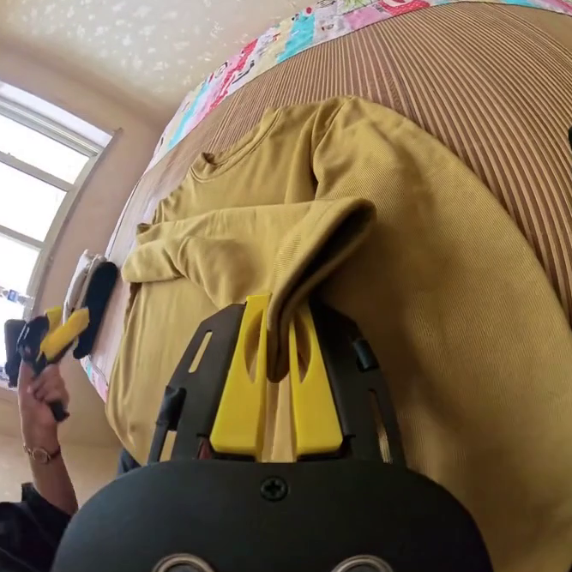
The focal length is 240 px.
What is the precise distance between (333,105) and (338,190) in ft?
0.565

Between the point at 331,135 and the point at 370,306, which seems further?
the point at 331,135

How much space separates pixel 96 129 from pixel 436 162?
90.12 inches

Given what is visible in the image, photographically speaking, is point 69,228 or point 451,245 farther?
point 69,228

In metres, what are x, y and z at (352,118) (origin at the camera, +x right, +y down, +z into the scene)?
(0.078, -0.192, 0.237)

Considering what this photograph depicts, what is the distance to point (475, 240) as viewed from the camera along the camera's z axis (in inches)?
5.09

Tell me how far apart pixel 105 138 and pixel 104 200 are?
562mm

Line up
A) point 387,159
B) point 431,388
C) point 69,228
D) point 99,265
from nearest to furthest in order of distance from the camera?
point 431,388 < point 387,159 < point 99,265 < point 69,228

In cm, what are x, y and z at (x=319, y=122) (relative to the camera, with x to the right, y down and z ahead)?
(4.4, -20.6, 26.6)

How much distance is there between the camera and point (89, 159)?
4.830 feet

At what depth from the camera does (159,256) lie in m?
0.360

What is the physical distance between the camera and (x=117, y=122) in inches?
56.06

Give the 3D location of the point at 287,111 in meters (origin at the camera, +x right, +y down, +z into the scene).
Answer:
(0.006, -0.278, 0.330)

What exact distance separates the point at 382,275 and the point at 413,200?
0.211ft

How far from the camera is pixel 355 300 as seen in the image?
15.9 centimetres

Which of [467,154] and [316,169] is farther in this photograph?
[316,169]

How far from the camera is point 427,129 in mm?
191

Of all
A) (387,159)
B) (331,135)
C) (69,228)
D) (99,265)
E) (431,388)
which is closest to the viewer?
(431,388)

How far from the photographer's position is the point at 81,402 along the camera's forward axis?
123.5 centimetres

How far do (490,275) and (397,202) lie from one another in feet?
0.270

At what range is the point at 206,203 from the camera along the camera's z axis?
38.9cm

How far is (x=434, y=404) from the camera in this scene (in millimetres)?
119

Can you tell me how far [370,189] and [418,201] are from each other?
3.9cm
